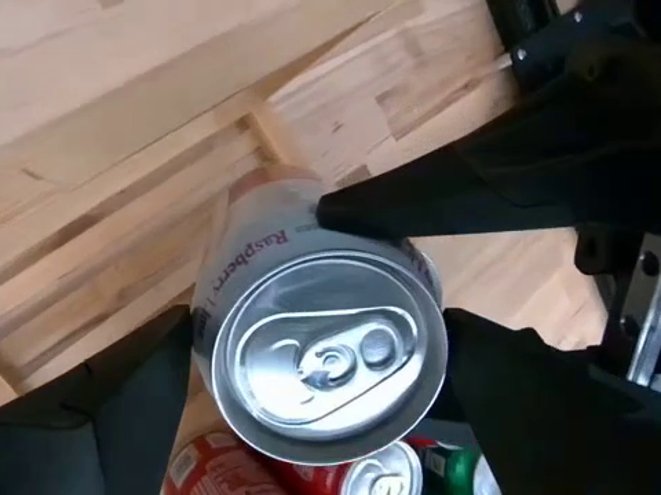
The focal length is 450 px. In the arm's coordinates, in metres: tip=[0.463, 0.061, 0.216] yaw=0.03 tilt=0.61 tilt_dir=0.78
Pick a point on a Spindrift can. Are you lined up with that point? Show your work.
Spindrift can: at (322, 332)
Where the gripper would land, going straight down: (329, 322)
Gap right in the image ≈ -0.007 m
Gap up in the image ≈ -0.001 m
Image right, in the arm's axes = (cos(yaw), sin(yaw)) = (cos(0.03), sin(0.03)) = (1.000, 0.030)
Image up, in the arm's axes = (-sin(yaw), cos(yaw)) = (-0.030, 1.000)
Move = gap right × image right + gap up × image up = -0.007 × (1.000, 0.030) + (-0.001) × (-0.030, 1.000) = (-0.007, -0.001) m
New position = tip + move = (0.463, 0.061) + (-0.007, -0.001) = (0.456, 0.060) m
Length of the move = √((-0.007)² + (-0.001)²) = 0.007 m
Lined up (within 0.02 m)? 0.007 < 0.02, so yes
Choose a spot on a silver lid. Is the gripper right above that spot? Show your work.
Silver lid: at (386, 473)
Where the gripper would land, going straight down: (329, 322)
Gap right in the image ≈ 0.092 m
Gap up in the image ≈ -0.093 m
Image right, in the arm's axes = (cos(yaw), sin(yaw)) = (cos(0.03), sin(0.03)) = (1.000, 0.030)
Image up, in the arm's axes = (-sin(yaw), cos(yaw)) = (-0.030, 1.000)
Move = gap right × image right + gap up × image up = 0.092 × (1.000, 0.030) + (-0.093) × (-0.030, 1.000) = (0.095, -0.090) m
New position = tip + move = (0.463, 0.061) + (0.095, -0.090) = (0.558, -0.029) m
Length of the move = √(0.095² + (-0.090)²) = 0.131 m
Lined up (within 0.02 m)? 0.131 ≥ 0.02, so no
